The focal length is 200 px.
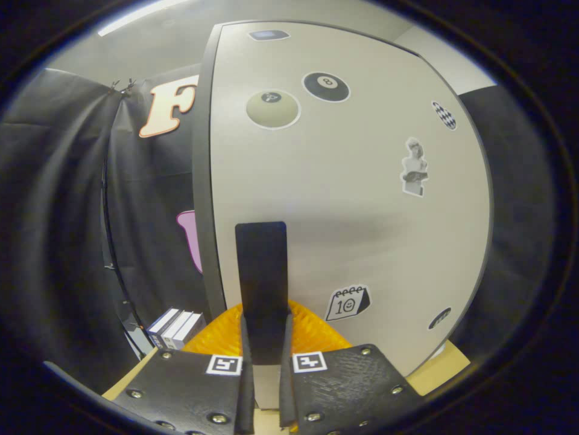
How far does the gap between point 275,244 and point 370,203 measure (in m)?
0.086

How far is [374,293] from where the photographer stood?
158 mm

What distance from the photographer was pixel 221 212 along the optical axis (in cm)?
13.3

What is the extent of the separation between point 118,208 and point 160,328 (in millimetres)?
571

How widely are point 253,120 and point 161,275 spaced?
75.3cm

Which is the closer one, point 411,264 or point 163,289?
point 411,264

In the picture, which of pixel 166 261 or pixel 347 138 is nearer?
pixel 347 138

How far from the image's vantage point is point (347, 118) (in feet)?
0.464

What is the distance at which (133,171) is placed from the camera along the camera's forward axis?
582mm

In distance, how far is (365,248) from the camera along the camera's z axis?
0.151m

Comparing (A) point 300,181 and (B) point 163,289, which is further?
(B) point 163,289

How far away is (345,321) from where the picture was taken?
15.8cm

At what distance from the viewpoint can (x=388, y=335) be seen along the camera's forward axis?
0.170 meters

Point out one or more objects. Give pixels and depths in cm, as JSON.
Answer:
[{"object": "door", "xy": [347, 199], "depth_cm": 14.5}]

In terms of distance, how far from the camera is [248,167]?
0.133m

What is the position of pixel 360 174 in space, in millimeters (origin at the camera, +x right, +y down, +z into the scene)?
(57, -38, 145)

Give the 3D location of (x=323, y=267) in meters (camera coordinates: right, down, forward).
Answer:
(0.027, 0.044, 0.148)

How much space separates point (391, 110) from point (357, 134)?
0.196ft
